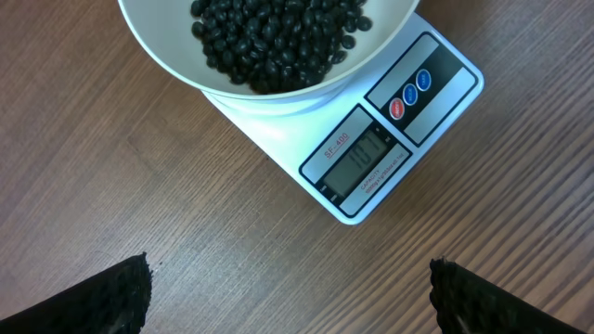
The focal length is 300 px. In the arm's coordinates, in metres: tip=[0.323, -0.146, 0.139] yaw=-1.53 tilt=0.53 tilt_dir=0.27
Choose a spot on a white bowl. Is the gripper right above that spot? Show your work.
White bowl: at (160, 19)
Where the gripper would land: (321, 221)
Gap right in the picture ≈ -0.095 m
Gap up in the picture ≈ 0.130 m
Picture right, in the arm's axes = (cos(yaw), sin(yaw)) = (cos(-1.53), sin(-1.53)) = (0.041, -0.999)
Picture up, in the arm's axes = (-sin(yaw), cos(yaw)) = (0.999, 0.041)
Move = gap right * picture right + gap up * picture up = -0.095 * (0.041, -0.999) + 0.130 * (0.999, 0.041) = (0.126, 0.100) m
Goal = tip + move = (0.323, -0.146) + (0.126, 0.100) = (0.449, -0.046) m
Distance to move = sqrt(0.126^2 + 0.100^2) = 0.161 m
Lined up (within 0.02 m)? 0.161 >= 0.02, so no
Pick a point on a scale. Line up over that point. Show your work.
Scale: at (347, 147)
Where the gripper would land: (321, 221)
Gap right in the picture ≈ 0.020 m
Gap up in the picture ≈ 0.057 m
Picture right, in the arm's axes = (cos(yaw), sin(yaw)) = (cos(-1.53), sin(-1.53)) = (0.041, -0.999)
Picture up, in the arm's axes = (-sin(yaw), cos(yaw)) = (0.999, 0.041)
Move = gap right * picture right + gap up * picture up = 0.020 * (0.041, -0.999) + 0.057 * (0.999, 0.041) = (0.058, -0.018) m
Goal = tip + move = (0.323, -0.146) + (0.058, -0.018) = (0.381, -0.164) m
Distance to move = sqrt(0.058^2 + (-0.018)^2) = 0.061 m
Lined up to begin with (within 0.02 m)? 0.061 >= 0.02, so no
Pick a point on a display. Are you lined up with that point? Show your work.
Display: at (357, 161)
Where the gripper would land: (321, 221)
Gap right in the picture ≈ 0.028 m
Gap up in the picture ≈ 0.046 m
Picture right, in the arm's axes = (cos(yaw), sin(yaw)) = (cos(-1.53), sin(-1.53)) = (0.041, -0.999)
Picture up, in the arm's axes = (-sin(yaw), cos(yaw)) = (0.999, 0.041)
Move = gap right * picture right + gap up * picture up = 0.028 * (0.041, -0.999) + 0.046 * (0.999, 0.041) = (0.047, -0.026) m
Goal = tip + move = (0.323, -0.146) + (0.047, -0.026) = (0.370, -0.172) m
Distance to move = sqrt(0.047^2 + (-0.026)^2) = 0.054 m
Lined up (within 0.02 m)? 0.054 >= 0.02, so no
